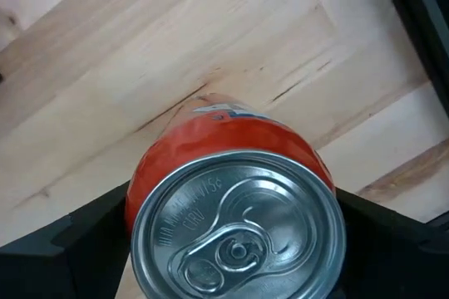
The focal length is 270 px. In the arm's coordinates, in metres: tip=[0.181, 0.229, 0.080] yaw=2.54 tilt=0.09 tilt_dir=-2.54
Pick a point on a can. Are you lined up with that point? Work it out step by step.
Can: at (235, 220)
Where the gripper would land: (230, 196)
Error right in the image ~ -0.003 m
Error up in the image ~ 0.010 m (measured parallel to the ground, though from here the point appears below the landing spot)
Image right, in the arm's axes = (cos(yaw), sin(yaw)) = (cos(2.54), sin(2.54)) = (-0.824, 0.566)
Image up, in the arm's axes = (-sin(yaw), cos(yaw)) = (-0.566, -0.824)
Move = error right * image right + error up * image up = -0.003 * (-0.824, 0.566) + 0.010 * (-0.566, -0.824) = (-0.003, -0.010) m
Goal = tip + move = (0.181, 0.229) + (-0.003, -0.010) = (0.178, 0.219) m
Distance to move = sqrt((-0.003)**2 + (-0.010)**2) = 0.010 m
Lined up (within 0.02 m)? 0.010 < 0.02, so yes
